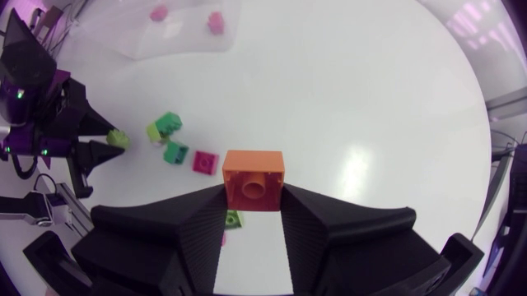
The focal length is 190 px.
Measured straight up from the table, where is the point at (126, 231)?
239 millimetres.
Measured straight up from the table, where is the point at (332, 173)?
0 millimetres.
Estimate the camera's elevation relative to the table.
275 millimetres.
